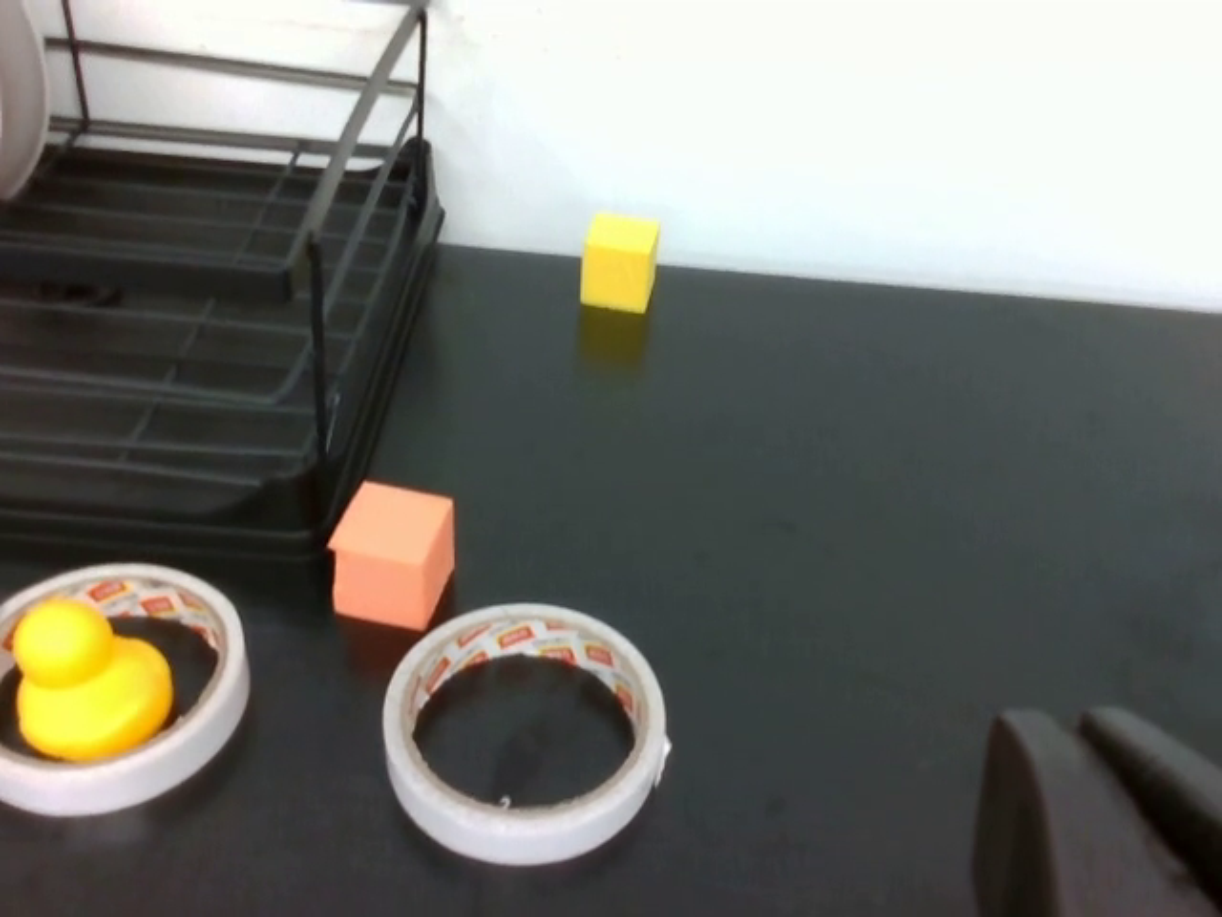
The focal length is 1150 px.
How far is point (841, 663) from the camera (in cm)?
46.5
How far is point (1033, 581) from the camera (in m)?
0.512
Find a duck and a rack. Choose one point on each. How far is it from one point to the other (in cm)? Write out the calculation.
Duck: pixel (96, 692), depth ≈ 39.2 cm
Rack: pixel (210, 291), depth ≈ 38.6 cm
Gap across the image ≈ 14.0 cm
Depth gap = 39.2 − 38.6 = 0.6 cm
Straight-line distance = √(gap across the image² + depth gap²) = √(14.0² + 0.6²) = 14.0 cm
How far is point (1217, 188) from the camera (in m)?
0.665
